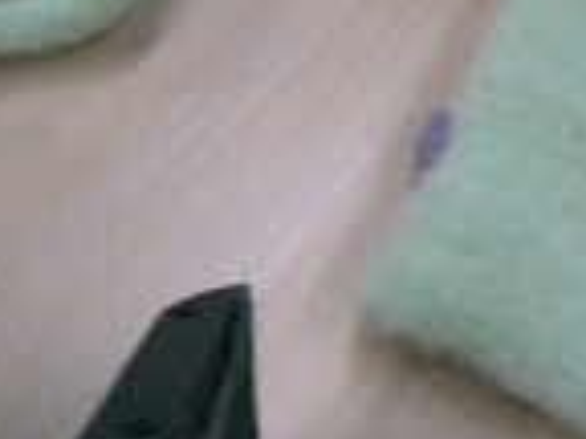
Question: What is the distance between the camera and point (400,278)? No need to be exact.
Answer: Point (400,278) sits 140mm from the camera.

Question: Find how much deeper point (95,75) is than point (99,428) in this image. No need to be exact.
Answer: Point (95,75) is more remote from the camera than point (99,428) by 104mm.

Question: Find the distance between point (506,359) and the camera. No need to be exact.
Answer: The distance between the lens and point (506,359) is 133mm.

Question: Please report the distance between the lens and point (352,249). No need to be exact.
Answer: The distance from the camera to point (352,249) is 159mm.

